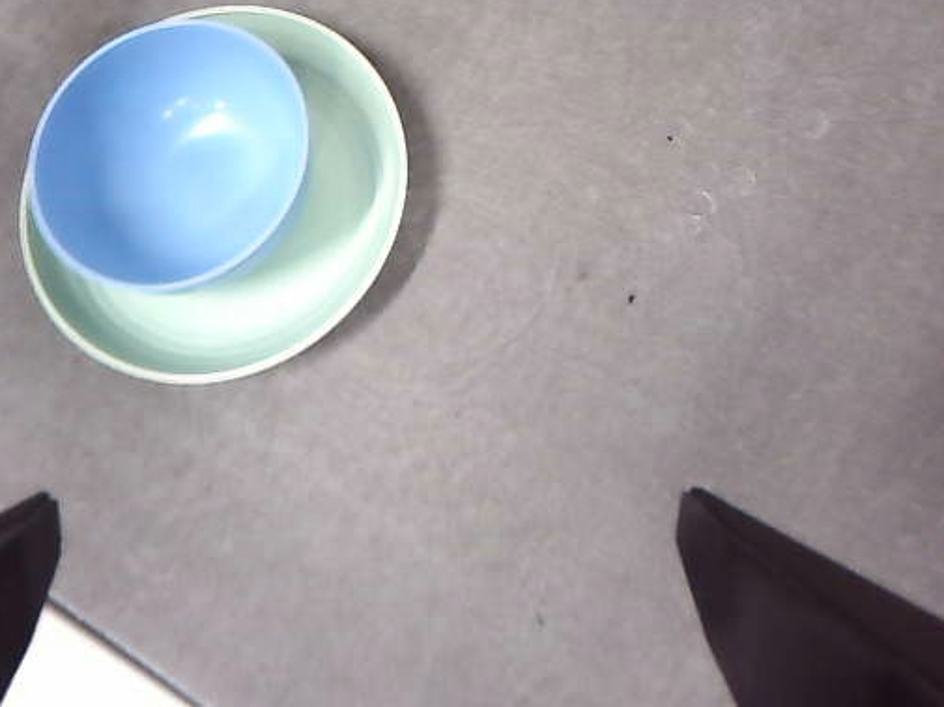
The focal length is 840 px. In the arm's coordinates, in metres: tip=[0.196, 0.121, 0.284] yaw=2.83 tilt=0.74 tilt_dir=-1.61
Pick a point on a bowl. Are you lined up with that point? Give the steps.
Bowl: pixel (169, 150)
Spot straight below the gripper: (509, 581)
Offset right in the picture ≈ -0.165 m
Offset up in the picture ≈ 0.214 m
Picture right, in the arm's axes = (cos(yaw), sin(yaw)) = (cos(2.83), sin(2.83)) = (-0.952, 0.307)
Picture up, in the arm's axes = (-sin(yaw), cos(yaw)) = (-0.307, -0.952)
Move = offset right * picture right + offset up * picture up = -0.165 * (-0.952, 0.307) + 0.214 * (-0.307, -0.952) = (0.091, -0.254) m
Goal = tip + move = (0.196, 0.121) + (0.091, -0.254) = (0.287, -0.133) m
Length of the move = sqrt(0.091^2 + (-0.254)^2) = 0.270 m
Lined up (within 0.02 m)? 0.270 >= 0.02, so no
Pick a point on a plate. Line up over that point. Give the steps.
Plate: pixel (344, 227)
Spot straight below the gripper: (509, 581)
Offset right in the picture ≈ -0.072 m
Offset up in the picture ≈ 0.166 m
Picture right, in the arm's axes = (cos(yaw), sin(yaw)) = (cos(2.83), sin(2.83)) = (-0.952, 0.307)
Picture up, in the arm's axes = (-sin(yaw), cos(yaw)) = (-0.307, -0.952)
Move = offset right * picture right + offset up * picture up = -0.072 * (-0.952, 0.307) + 0.166 * (-0.307, -0.952) = (0.018, -0.180) m
Goal = tip + move = (0.196, 0.121) + (0.018, -0.180) = (0.214, -0.059) m
Length of the move = sqrt(0.018^2 + (-0.180)^2) = 0.181 m
Already lined up (within 0.02 m)? 0.181 >= 0.02, so no
